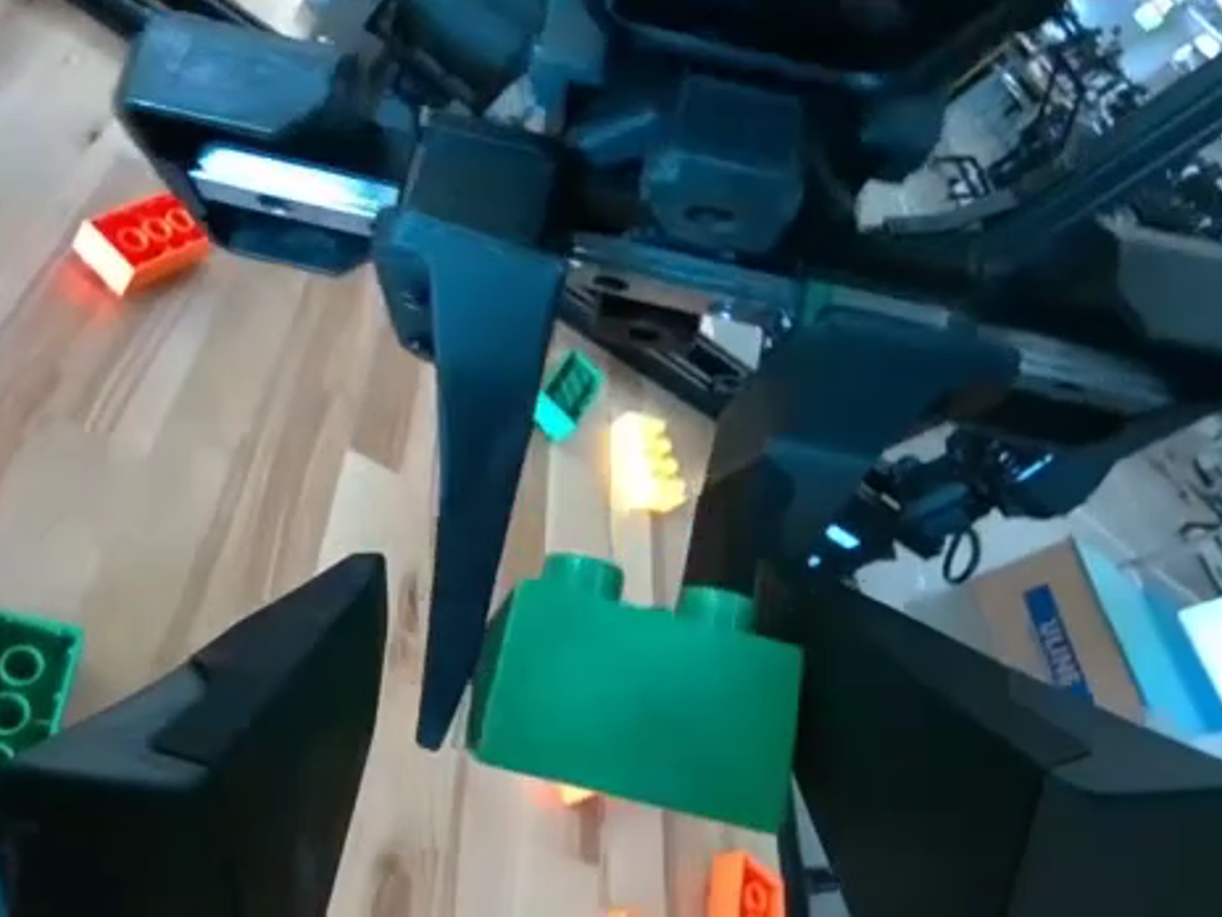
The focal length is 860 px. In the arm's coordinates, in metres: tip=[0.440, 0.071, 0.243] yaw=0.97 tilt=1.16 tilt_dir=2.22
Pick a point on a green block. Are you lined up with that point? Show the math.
Green block: pixel (636, 696)
Going straight down, the gripper lands: below the image
Error right in the image ≈ 0.000 m
Error up in the image ≈ -0.016 m, after correcting for the viewing angle (in raw pixels, the point is above the landing spot)
Image right, in the arm's axes = (cos(yaw), sin(yaw)) = (cos(0.97), sin(0.97)) = (0.565, 0.825)
Image up, in the arm's axes = (-sin(yaw), cos(yaw)) = (-0.825, 0.565)
Move = error right × image right + error up × image up = 0.000 × (0.565, 0.825) + (-0.016) × (-0.825, 0.565) = (0.013, -0.009) m
Target = tip + move = (0.440, 0.071) + (0.013, -0.009) = (0.453, 0.062) m
Distance to move = √(0.013² + (-0.009)²) = 0.016 m
Lined up (within 0.02 m)? 0.016 < 0.02, so yes
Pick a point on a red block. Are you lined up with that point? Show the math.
Red block: pixel (143, 243)
Going straight down, the gripper lands: below the image
Error right in the image ≈ -0.064 m
Error up in the image ≈ 0.283 m
Image right, in the arm's axes = (cos(yaw), sin(yaw)) = (cos(0.97), sin(0.97)) = (0.565, 0.825)
Image up, in the arm's axes = (-sin(yaw), cos(yaw)) = (-0.825, 0.565)
Move = error right × image right + error up × image up = -0.064 × (0.565, 0.825) + 0.283 × (-0.825, 0.565) = (-0.270, 0.107) m
Target = tip + move = (0.440, 0.071) + (-0.270, 0.107) = (0.170, 0.178) m
Distance to move = √((-0.270)² + 0.107²) = 0.290 m
Lined up (within 0.02 m)? 0.290 ≥ 0.02, so no
